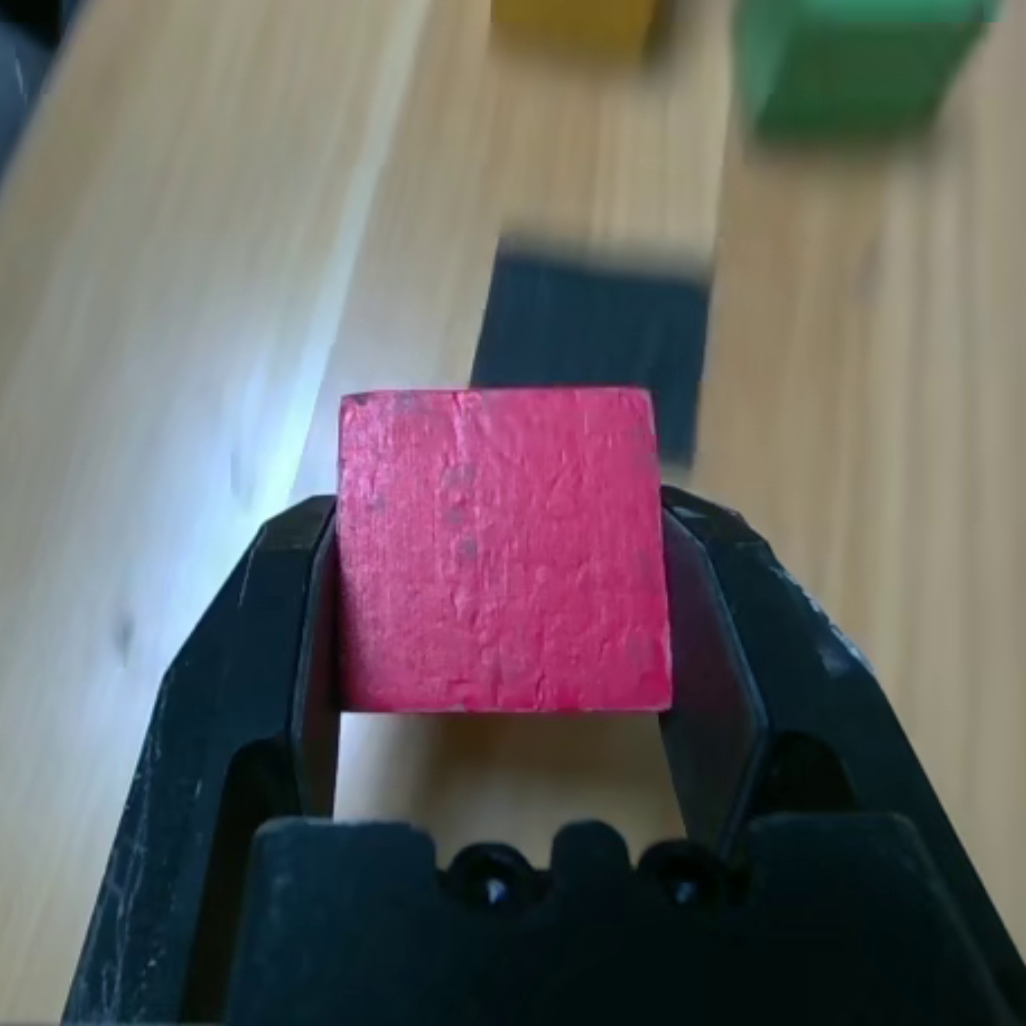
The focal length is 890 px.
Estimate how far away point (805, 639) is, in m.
0.089
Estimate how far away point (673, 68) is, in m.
0.222
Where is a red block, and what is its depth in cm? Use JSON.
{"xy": [500, 547], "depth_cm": 11.2}
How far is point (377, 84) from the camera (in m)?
0.220
